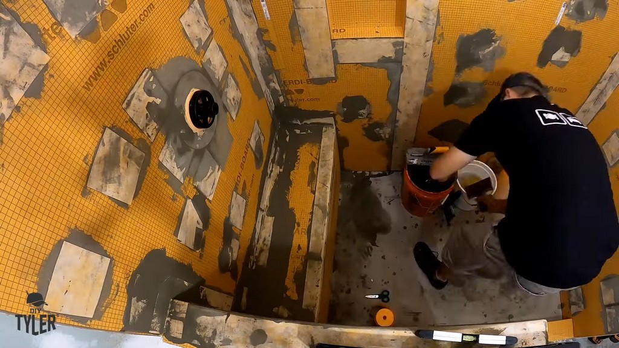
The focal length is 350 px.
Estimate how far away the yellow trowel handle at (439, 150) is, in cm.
180.0
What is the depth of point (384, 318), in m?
1.754
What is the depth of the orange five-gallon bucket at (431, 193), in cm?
180.8
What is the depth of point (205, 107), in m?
1.040
